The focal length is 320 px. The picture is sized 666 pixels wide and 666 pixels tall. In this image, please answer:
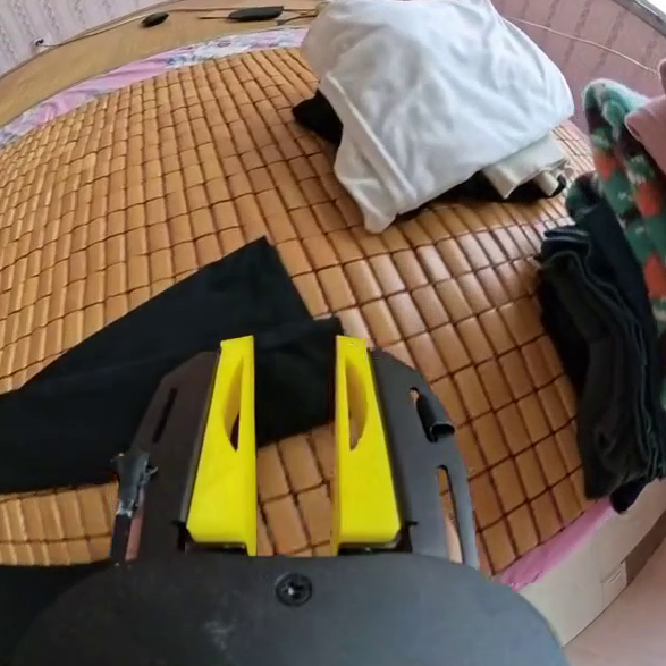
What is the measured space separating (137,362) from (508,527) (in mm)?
342

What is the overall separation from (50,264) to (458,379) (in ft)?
1.472

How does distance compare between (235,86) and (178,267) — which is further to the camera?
(235,86)

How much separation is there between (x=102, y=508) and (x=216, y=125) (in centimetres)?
48.1

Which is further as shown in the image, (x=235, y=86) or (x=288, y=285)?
(x=235, y=86)

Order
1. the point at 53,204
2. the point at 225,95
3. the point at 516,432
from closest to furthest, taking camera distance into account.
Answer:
the point at 516,432, the point at 53,204, the point at 225,95

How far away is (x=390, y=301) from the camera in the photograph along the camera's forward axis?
28.8cm

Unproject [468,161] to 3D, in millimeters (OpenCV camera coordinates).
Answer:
(135, -165, 276)

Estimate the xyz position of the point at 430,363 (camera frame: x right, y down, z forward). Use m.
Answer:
(0.083, 0.026, 0.268)

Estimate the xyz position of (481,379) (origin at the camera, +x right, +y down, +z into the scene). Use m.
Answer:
(0.131, 0.040, 0.267)

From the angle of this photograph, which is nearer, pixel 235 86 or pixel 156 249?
pixel 156 249

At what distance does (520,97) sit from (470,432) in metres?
0.375

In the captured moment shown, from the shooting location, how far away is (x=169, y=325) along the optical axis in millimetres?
254

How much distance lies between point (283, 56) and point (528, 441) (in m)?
0.742

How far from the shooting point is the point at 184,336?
0.251m

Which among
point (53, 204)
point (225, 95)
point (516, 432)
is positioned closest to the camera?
point (516, 432)

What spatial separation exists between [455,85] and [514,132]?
8.5 centimetres

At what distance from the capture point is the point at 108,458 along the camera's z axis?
0.206 metres

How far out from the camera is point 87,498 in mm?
194

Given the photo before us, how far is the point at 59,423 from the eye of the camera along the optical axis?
208 mm

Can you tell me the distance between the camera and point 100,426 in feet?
0.703

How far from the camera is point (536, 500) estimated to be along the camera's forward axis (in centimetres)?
22.8

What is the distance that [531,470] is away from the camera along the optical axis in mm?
238
